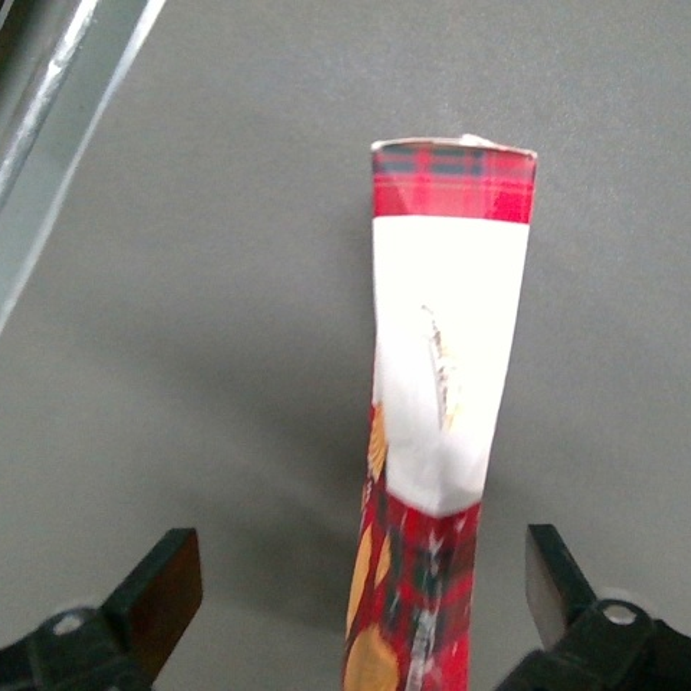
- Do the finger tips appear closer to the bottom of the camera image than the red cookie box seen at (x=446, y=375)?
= yes
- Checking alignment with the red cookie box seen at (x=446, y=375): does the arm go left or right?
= right
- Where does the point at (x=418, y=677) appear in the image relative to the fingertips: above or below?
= below
